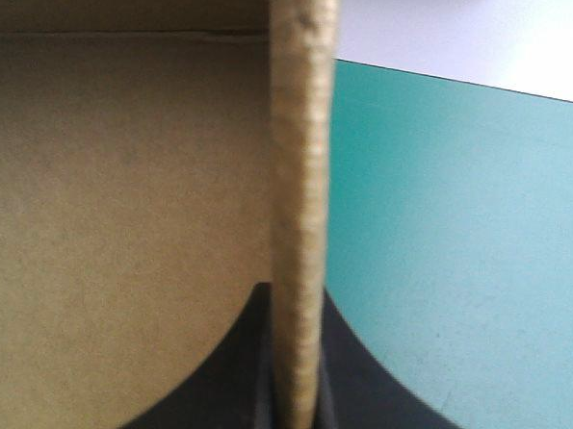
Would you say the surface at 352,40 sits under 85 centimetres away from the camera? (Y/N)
Y
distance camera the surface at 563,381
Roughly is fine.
32 centimetres
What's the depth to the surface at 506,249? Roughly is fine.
37 centimetres
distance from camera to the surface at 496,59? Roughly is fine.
50 centimetres
